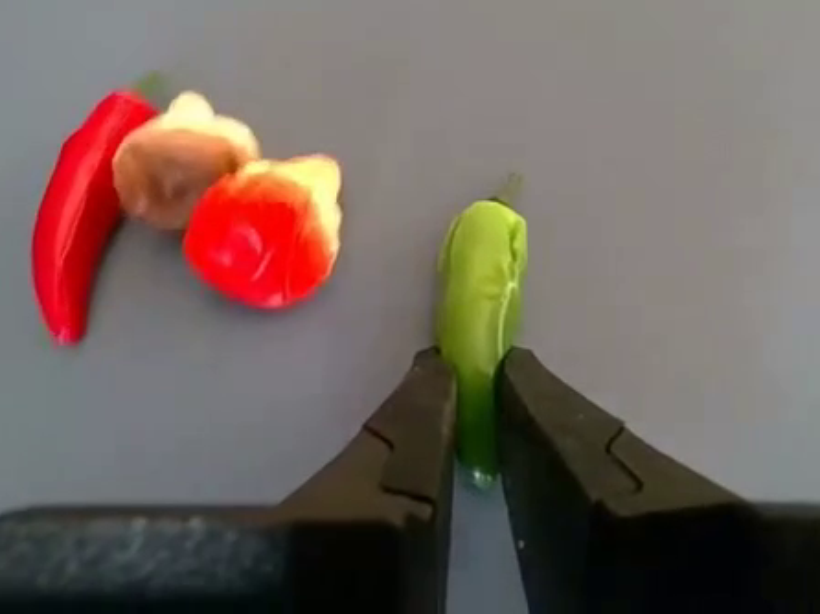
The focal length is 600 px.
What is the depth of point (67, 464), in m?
0.108
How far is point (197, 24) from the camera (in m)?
0.156
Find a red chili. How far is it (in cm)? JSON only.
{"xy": [79, 210], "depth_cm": 11.5}
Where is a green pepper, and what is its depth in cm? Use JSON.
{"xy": [478, 293], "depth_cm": 11.2}
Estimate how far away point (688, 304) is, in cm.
11.9
